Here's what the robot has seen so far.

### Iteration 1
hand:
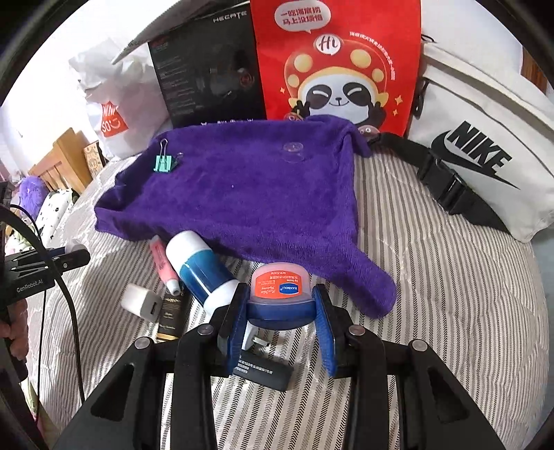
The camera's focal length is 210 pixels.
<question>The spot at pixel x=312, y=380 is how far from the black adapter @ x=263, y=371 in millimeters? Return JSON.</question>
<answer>{"value_mm": 36}</answer>
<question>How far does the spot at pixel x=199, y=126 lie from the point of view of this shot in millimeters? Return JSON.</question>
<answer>{"value_mm": 312}</answer>
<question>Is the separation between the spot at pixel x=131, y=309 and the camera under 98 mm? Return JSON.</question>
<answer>{"value": false}</answer>

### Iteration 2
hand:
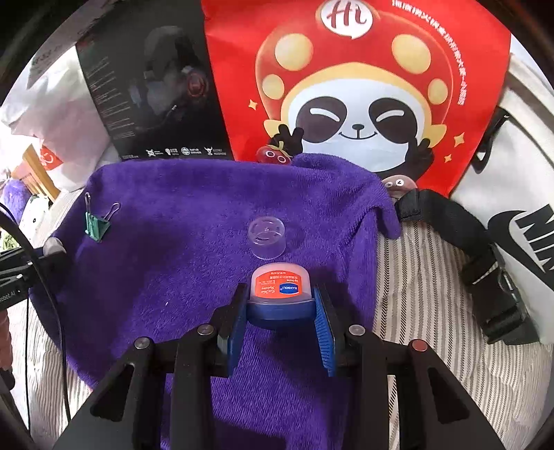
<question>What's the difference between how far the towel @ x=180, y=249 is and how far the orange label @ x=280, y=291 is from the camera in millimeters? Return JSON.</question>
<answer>{"value_mm": 59}</answer>
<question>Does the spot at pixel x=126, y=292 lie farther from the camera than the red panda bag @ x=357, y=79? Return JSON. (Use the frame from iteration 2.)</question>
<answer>{"value": true}</answer>
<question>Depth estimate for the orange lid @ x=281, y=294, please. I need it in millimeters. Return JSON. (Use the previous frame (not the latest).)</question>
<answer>{"value_mm": 103}</answer>
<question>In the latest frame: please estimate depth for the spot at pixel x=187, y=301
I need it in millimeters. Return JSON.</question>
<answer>{"value_mm": 139}</answer>
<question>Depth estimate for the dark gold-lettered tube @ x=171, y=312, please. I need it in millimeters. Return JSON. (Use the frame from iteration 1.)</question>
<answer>{"value_mm": 157}</answer>
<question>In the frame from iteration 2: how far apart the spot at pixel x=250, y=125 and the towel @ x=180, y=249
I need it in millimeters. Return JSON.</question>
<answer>{"value_mm": 120}</answer>
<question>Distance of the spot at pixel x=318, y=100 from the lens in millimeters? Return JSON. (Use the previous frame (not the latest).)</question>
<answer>{"value_mm": 260}</answer>
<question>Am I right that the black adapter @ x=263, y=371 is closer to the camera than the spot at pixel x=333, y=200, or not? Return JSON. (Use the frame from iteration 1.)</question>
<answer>{"value": true}</answer>
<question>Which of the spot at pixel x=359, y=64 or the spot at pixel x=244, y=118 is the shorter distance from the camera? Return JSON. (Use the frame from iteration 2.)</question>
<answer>{"value": "spot at pixel x=359, y=64"}</answer>
